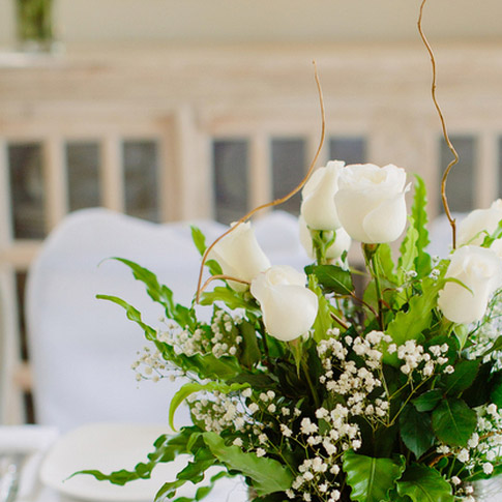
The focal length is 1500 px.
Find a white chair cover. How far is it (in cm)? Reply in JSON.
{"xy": [102, 328], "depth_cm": 262.1}
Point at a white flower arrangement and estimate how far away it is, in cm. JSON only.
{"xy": [373, 379], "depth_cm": 145.1}
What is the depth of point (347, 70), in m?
3.490
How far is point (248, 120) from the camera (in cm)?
357.9
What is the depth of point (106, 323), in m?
2.619
